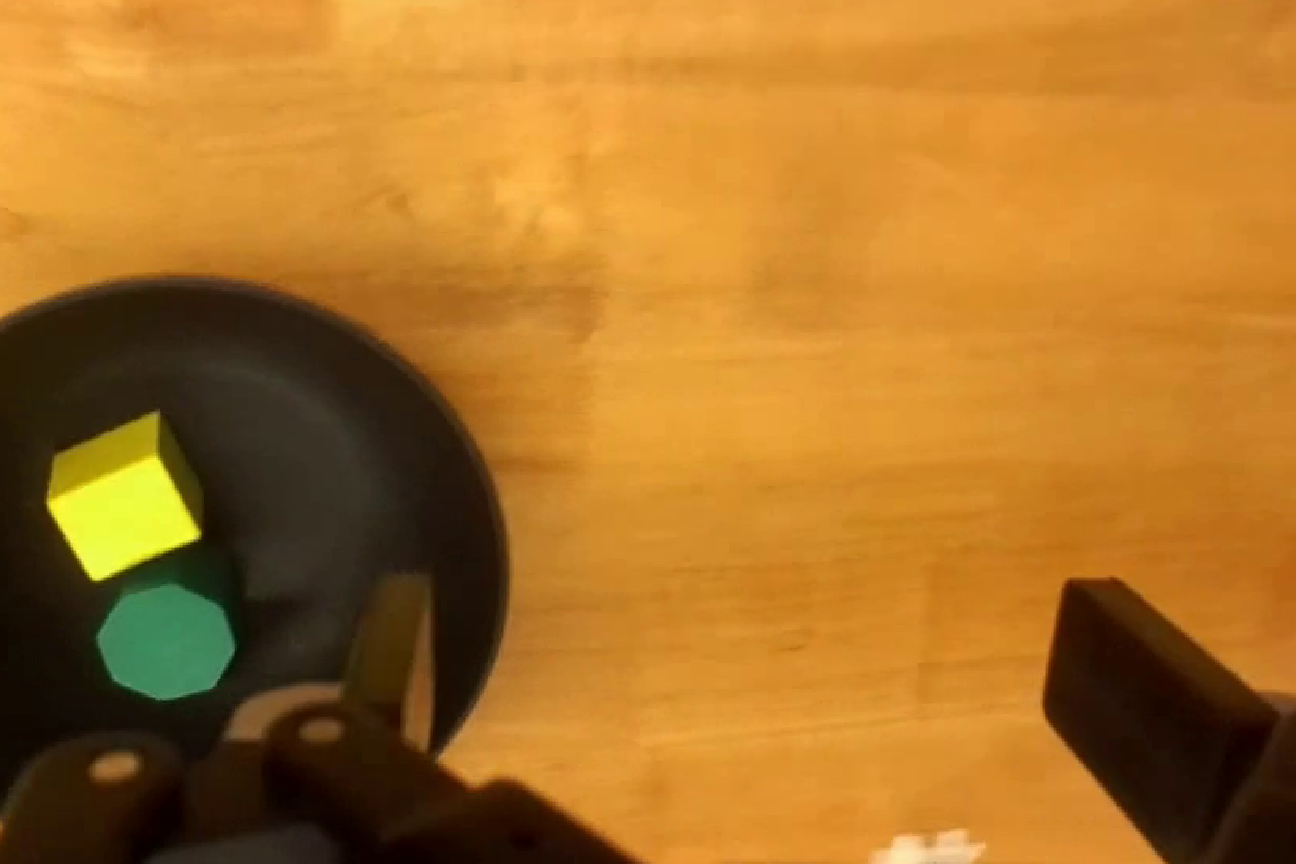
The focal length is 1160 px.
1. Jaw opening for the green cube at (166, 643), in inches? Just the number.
1.4
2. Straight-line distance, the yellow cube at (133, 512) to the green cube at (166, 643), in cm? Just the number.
4.5
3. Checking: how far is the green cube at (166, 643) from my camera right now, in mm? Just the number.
344
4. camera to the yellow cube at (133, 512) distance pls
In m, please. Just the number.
0.322
